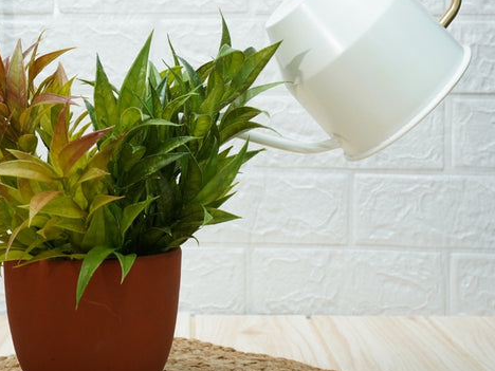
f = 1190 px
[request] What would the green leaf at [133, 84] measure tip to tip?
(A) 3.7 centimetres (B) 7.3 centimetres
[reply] (B)
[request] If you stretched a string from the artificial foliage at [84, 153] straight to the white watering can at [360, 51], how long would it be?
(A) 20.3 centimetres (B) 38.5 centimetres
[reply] (A)
